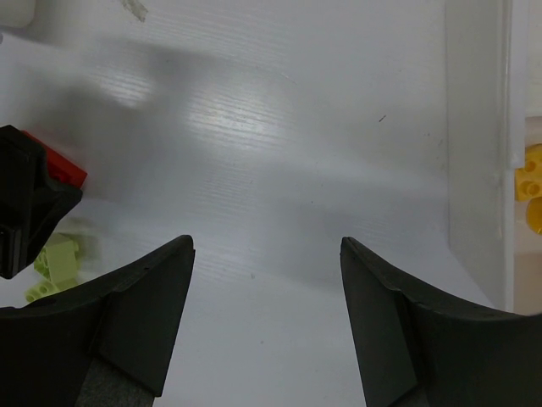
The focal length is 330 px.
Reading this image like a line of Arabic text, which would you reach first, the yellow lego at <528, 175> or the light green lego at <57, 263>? The yellow lego
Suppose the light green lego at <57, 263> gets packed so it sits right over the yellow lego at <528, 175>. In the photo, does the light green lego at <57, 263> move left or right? Right
